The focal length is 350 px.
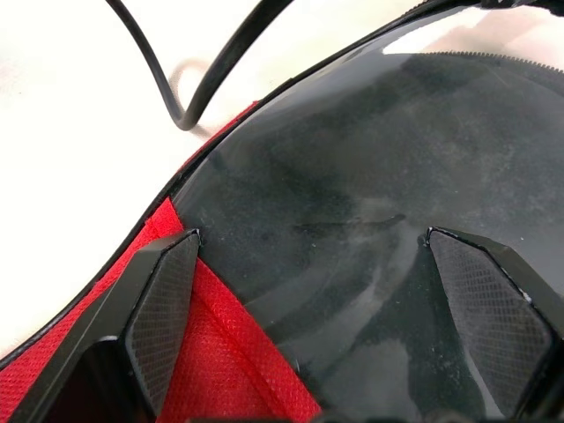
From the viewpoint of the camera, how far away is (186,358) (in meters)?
0.088

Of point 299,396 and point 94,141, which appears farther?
point 94,141

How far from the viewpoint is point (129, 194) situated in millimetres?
125

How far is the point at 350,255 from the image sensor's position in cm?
10.7

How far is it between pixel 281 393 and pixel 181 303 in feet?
0.104

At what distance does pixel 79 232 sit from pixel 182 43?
0.098 m

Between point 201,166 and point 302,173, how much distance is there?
0.109ft

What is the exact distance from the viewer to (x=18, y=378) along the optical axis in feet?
0.283

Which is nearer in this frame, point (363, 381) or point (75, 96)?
point (363, 381)

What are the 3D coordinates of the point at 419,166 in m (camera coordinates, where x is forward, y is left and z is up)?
(0.120, -0.049, 0.015)

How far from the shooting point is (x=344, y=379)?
0.090 m

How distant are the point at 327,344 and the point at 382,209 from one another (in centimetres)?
4.6

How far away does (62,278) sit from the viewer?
0.349ft

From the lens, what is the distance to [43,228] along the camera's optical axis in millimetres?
117

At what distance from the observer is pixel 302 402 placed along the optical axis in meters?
0.081

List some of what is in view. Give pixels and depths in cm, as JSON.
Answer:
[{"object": "table tennis paddle", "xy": [370, 229], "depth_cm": 11.0}]

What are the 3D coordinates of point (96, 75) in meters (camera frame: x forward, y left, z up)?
(0.154, 0.081, 0.061)

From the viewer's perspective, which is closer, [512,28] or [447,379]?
[447,379]
